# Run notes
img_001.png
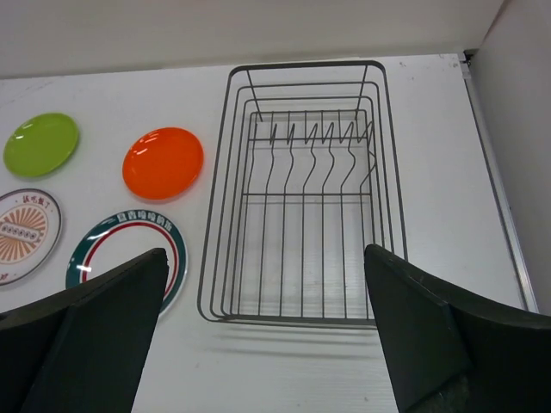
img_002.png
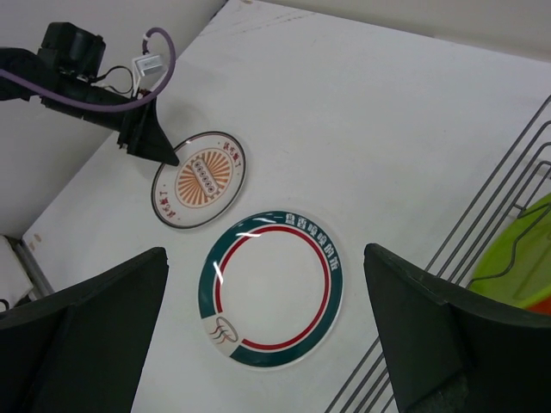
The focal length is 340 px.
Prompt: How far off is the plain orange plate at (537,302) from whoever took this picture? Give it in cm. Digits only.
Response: 23.9

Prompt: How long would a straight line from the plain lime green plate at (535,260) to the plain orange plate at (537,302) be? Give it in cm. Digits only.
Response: 5.8

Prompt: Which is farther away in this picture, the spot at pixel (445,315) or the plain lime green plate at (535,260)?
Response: plain lime green plate at (535,260)

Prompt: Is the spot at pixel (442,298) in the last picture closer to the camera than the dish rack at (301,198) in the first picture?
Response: yes

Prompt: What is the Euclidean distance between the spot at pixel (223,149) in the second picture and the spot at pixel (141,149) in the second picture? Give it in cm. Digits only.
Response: 13.0

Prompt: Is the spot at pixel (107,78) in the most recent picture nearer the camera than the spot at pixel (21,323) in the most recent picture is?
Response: no

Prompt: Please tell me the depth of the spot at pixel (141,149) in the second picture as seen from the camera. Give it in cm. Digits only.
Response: 54.2

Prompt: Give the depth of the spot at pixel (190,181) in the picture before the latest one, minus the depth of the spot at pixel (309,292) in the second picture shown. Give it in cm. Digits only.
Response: 17.3

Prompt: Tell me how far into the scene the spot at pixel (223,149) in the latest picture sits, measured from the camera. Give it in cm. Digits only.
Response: 57.3

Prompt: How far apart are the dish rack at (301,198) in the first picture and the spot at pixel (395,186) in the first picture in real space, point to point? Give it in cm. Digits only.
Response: 15.6

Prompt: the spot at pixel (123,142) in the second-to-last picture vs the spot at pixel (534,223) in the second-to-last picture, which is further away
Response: spot at pixel (123,142) in the second-to-last picture

